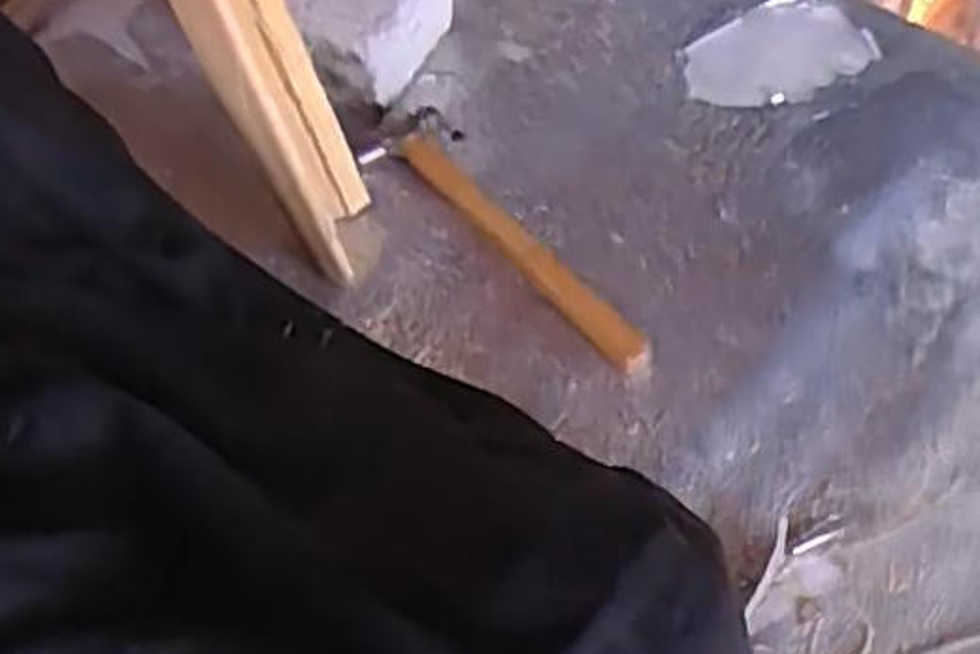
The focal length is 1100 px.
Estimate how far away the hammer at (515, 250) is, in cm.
75.8
